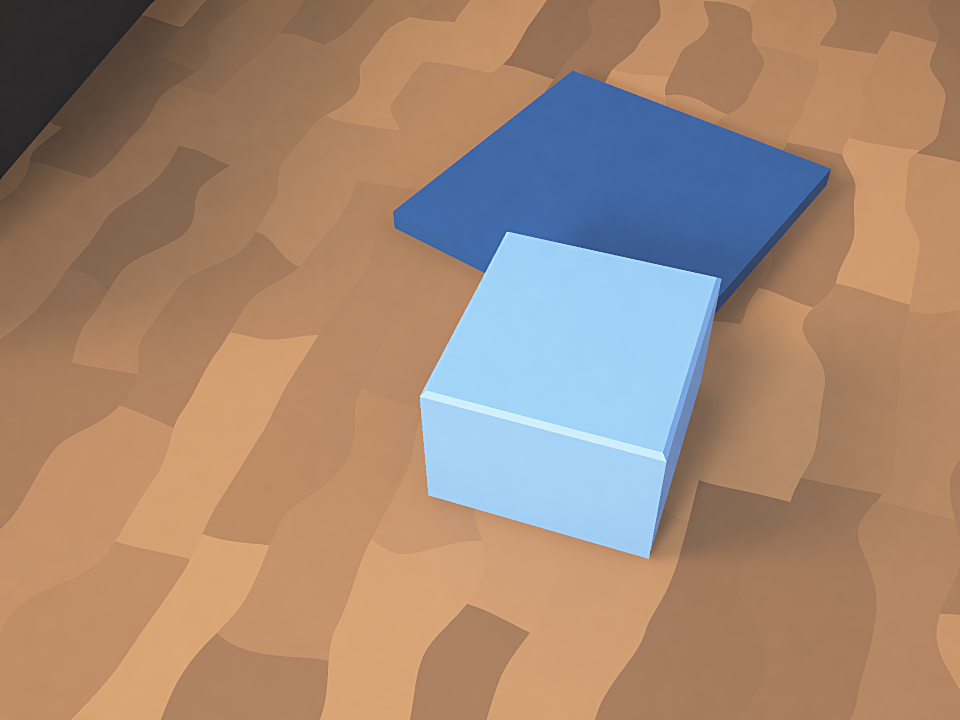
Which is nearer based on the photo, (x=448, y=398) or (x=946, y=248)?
(x=448, y=398)

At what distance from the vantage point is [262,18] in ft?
1.254

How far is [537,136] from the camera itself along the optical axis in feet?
1.047

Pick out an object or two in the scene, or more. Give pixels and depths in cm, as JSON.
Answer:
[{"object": "block", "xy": [569, 391], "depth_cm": 21.0}]

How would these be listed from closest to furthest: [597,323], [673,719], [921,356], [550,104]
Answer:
[673,719], [597,323], [921,356], [550,104]

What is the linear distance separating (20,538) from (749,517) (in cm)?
15.9

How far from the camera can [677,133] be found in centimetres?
31.9

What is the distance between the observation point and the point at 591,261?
0.774 ft

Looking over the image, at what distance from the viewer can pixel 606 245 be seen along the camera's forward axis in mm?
284

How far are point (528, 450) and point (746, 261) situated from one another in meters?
0.101

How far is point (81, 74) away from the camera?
35.3 centimetres

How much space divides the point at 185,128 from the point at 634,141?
0.463 feet

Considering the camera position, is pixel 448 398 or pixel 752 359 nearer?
pixel 448 398

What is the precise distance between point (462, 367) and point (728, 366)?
8.0cm

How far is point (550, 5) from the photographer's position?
38.5cm

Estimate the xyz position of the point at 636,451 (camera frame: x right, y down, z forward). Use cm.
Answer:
(3.0, 1.7, 20.0)

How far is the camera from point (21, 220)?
1.001ft

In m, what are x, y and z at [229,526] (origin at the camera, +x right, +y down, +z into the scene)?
(-0.055, 0.036, 0.231)
